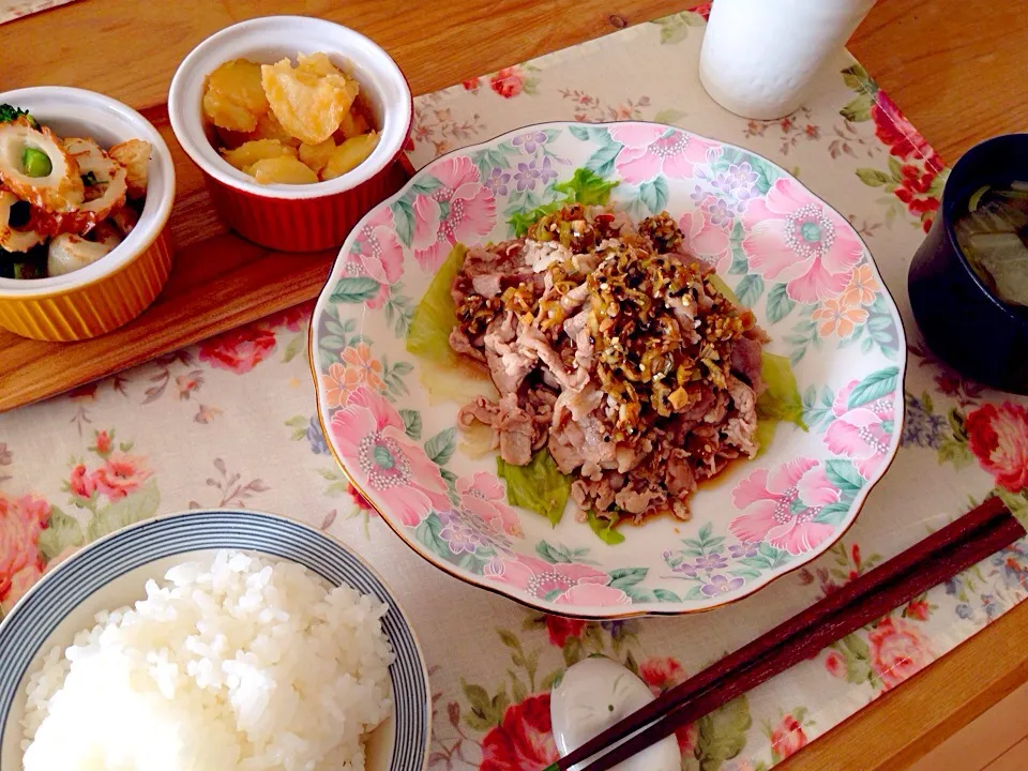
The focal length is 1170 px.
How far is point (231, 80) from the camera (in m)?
0.461
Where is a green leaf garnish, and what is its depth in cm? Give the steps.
Pixel: (437, 313)
Edges: (425, 358), (454, 244)
Apparent span = √((454 − 425)² + (358 − 244)²) = 118 px
Physical span ≈ 4.7 cm
Distance = focal length × physical span / apparent span = 1170 × 4.7 / 118 = 46.6 cm
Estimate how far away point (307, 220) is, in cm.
45.9
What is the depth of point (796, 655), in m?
0.413
